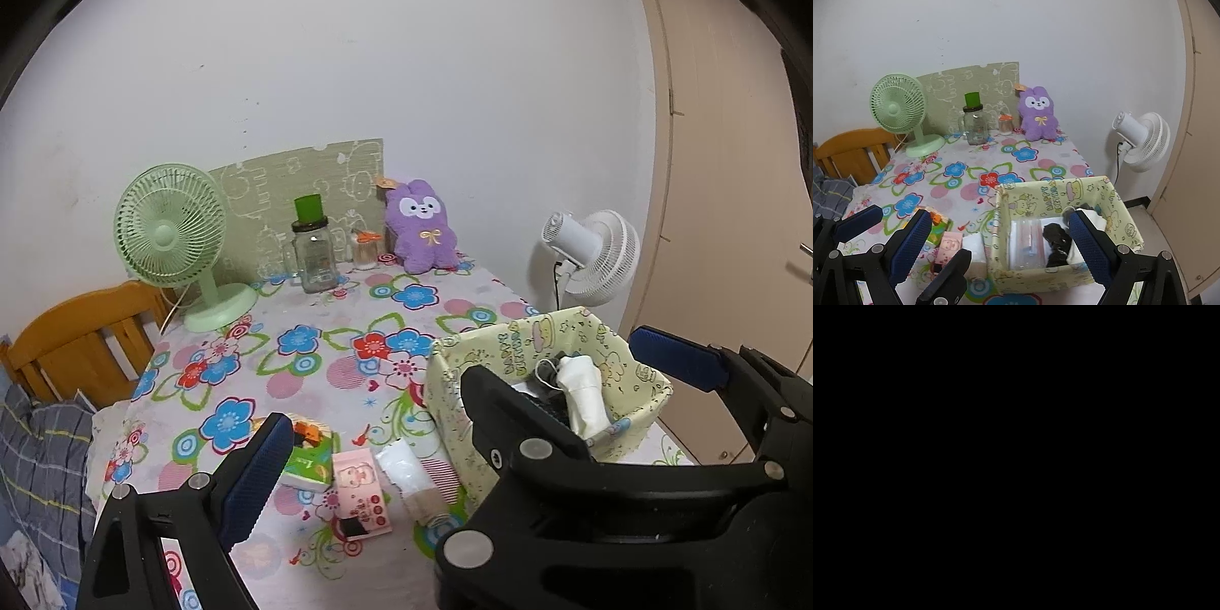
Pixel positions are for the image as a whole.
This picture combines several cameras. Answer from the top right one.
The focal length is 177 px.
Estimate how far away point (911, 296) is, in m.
0.203
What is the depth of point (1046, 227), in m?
0.283
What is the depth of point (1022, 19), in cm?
50.6
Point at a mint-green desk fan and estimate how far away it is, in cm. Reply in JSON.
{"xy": [901, 112], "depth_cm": 48.0}
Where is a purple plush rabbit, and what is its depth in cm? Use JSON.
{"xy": [1038, 116], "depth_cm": 59.6}
